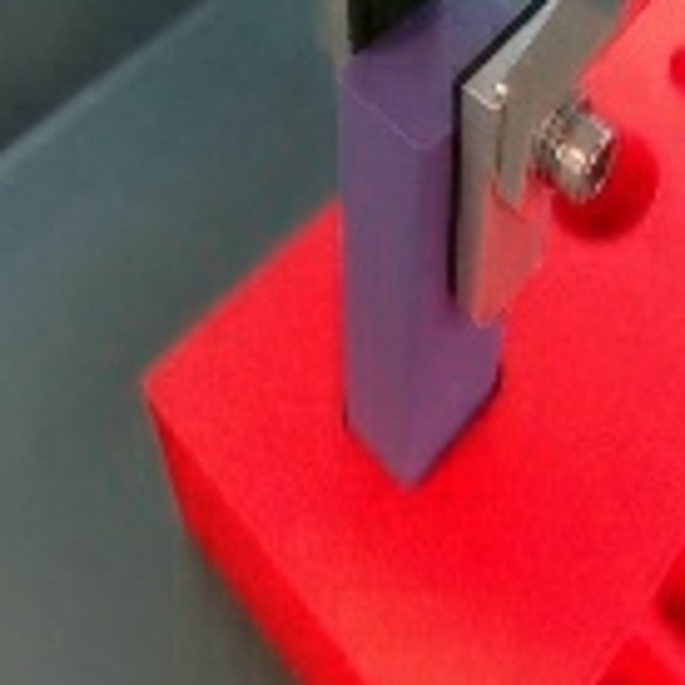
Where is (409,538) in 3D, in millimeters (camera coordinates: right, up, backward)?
(14, -31, -163)

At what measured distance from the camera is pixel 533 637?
0.152 meters

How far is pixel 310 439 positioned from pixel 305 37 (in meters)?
0.183

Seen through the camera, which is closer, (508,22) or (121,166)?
(508,22)

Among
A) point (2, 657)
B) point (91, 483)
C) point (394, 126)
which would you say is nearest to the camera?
point (394, 126)

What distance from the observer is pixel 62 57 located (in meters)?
0.295

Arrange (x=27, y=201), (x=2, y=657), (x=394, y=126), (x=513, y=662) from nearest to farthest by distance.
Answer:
(x=394, y=126), (x=513, y=662), (x=2, y=657), (x=27, y=201)

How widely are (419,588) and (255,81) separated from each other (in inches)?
7.68

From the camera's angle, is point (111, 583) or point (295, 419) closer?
point (295, 419)

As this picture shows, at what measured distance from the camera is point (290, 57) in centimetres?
31.5

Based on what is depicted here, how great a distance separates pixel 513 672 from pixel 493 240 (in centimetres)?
6.4

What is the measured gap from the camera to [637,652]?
15.2 cm

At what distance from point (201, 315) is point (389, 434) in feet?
0.352

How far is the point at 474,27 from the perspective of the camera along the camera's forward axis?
5.28 inches

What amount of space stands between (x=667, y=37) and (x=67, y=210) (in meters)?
0.205

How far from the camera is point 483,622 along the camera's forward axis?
0.153m

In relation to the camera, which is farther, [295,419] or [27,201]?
[27,201]

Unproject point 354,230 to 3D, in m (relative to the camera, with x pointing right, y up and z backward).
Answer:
(0.003, 0.016, -0.147)

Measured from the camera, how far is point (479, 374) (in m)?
0.170

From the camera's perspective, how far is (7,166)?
0.942ft

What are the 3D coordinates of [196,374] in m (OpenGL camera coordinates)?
(-0.034, -0.006, -0.184)

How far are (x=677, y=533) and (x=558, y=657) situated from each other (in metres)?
0.035

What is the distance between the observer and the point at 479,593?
0.513 ft
